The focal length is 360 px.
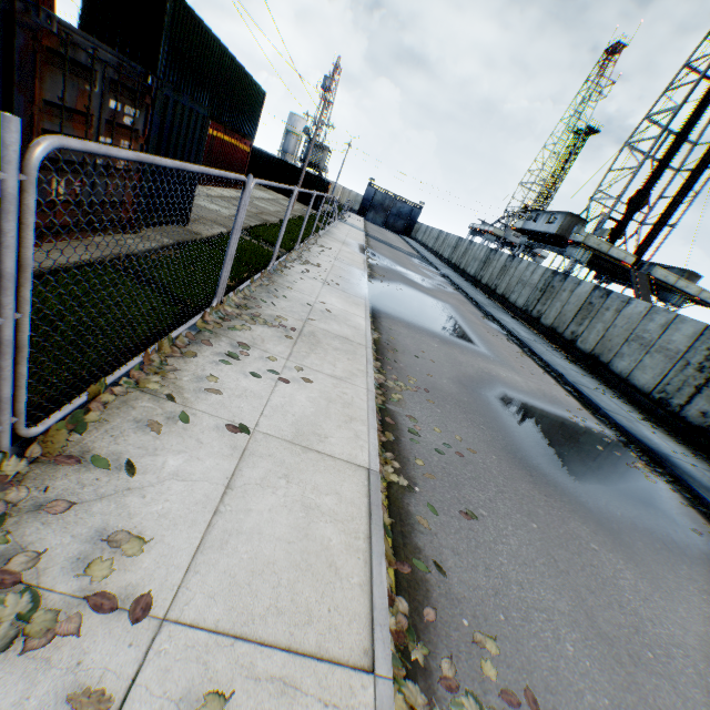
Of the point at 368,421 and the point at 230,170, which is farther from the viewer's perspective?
the point at 230,170

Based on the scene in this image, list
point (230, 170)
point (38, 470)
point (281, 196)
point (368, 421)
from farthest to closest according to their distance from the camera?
point (281, 196) > point (230, 170) > point (368, 421) > point (38, 470)

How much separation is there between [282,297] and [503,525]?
6.01 metres

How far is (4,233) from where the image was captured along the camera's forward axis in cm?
179

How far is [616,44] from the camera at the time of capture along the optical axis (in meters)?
50.5

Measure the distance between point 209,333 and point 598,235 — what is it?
26.5m

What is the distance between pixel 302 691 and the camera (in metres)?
2.03

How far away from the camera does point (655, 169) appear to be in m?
28.3

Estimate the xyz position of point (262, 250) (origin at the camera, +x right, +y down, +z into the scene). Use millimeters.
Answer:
(-2940, -3327, 11266)

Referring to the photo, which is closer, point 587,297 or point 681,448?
point 681,448

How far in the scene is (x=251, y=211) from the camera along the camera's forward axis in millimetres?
17625

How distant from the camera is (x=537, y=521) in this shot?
15.4 ft

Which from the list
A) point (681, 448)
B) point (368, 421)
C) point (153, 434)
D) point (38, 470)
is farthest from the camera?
point (681, 448)

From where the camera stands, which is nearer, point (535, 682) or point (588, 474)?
point (535, 682)

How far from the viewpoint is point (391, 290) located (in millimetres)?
15086

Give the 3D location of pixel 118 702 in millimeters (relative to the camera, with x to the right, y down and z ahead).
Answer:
(-1145, 1682, 1717)

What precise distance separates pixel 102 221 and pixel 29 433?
5.80 m

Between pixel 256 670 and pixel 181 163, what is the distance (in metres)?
3.78

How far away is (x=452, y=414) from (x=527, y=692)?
13.7ft

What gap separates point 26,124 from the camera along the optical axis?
4723 millimetres

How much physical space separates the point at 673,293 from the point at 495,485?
3453 cm

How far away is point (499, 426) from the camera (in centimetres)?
697

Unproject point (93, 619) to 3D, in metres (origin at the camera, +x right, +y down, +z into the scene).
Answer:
(-1.43, 1.45, 1.95)
